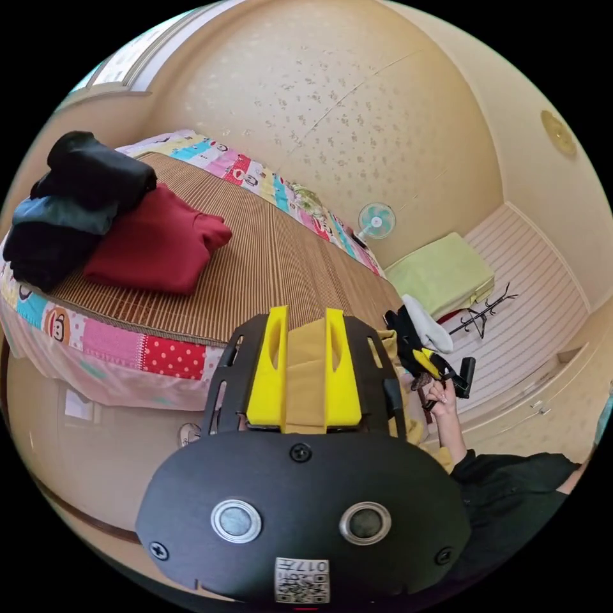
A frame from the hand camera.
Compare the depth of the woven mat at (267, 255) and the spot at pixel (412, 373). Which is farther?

spot at pixel (412, 373)

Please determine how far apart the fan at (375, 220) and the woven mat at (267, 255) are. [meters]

1.427

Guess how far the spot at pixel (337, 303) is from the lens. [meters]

0.727

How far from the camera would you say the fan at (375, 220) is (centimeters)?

154.7

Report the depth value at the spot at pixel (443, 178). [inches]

54.0

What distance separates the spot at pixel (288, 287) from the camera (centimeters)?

56.8

